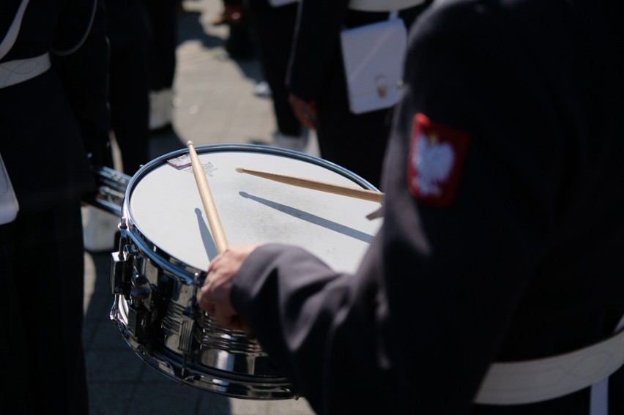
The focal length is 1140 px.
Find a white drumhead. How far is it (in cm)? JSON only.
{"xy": [251, 208], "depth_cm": 152.8}
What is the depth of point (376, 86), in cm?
217.5
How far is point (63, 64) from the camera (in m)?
1.896
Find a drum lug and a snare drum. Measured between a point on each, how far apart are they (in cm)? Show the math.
Drum lug: pixel (187, 328), depth ≈ 141.8 cm
Snare drum: pixel (190, 252), depth ≈ 141.6 cm
Difference in the image plane ≈ 9.6 cm
Depth difference = 141.8 - 141.6 = 0.2 cm
Distance = √(difference in the image plane² + depth difference²) = √(9.6² + 0.2²) = 9.6 cm
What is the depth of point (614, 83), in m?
1.070
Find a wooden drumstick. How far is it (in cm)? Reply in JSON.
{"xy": [316, 184], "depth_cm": 154.4}
